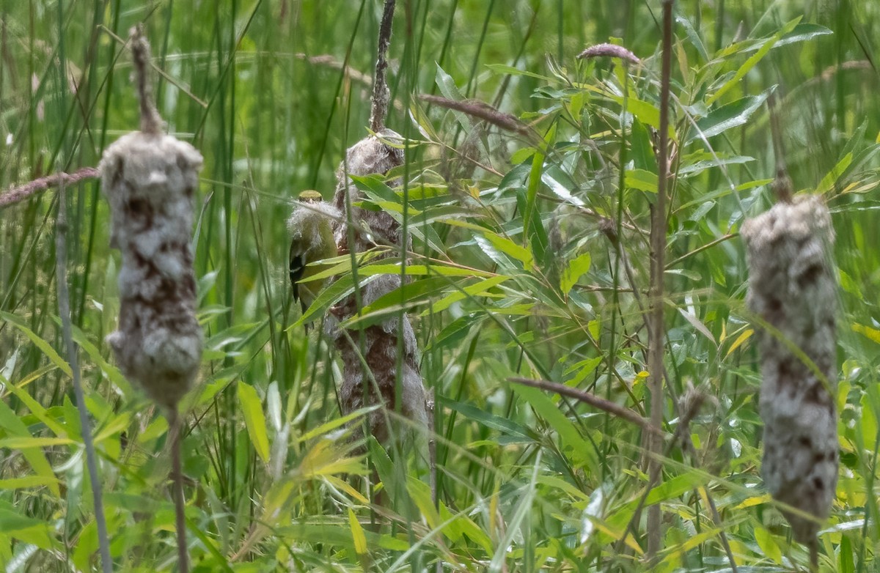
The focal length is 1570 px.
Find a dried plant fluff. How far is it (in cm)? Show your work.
Location: (784, 371)
Opposite edges: (789, 203), (808, 543)
Apparent size = √((808 − 789)² + (543 − 203)²) = 341 px
Real size ≈ 20.2 cm
Depth = focal length × real size ÷ apparent size = 1570 × 20.2 ÷ 341 = 93.0 cm
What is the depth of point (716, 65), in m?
1.398
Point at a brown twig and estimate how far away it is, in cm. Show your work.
Location: (591, 401)
Opposite edges: (507, 379), (664, 433)
Apparent size = √((664 − 507)² + (433 − 379)²) = 166 px
Real size ≈ 10.7 cm
Depth = focal length × real size ÷ apparent size = 1570 × 10.7 ÷ 166 = 101.2 cm
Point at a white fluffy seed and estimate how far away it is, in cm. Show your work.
Location: (154, 261)
Opposite edges: (146, 135), (164, 406)
Apparent size = √((164 − 146)² + (406 − 135)²) = 272 px
Real size ≈ 16.5 cm
Depth = focal length × real size ÷ apparent size = 1570 × 16.5 ÷ 272 = 95.2 cm
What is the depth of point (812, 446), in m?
0.922
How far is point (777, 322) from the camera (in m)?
0.945
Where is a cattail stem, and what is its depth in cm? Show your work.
Location: (144, 82)
Opposite edges: (136, 26), (153, 135)
Apparent size = √((153 − 136)² + (135 − 26)²) = 110 px
Real size ≈ 6.7 cm
Depth = focal length × real size ÷ apparent size = 1570 × 6.7 ÷ 110 = 95.6 cm
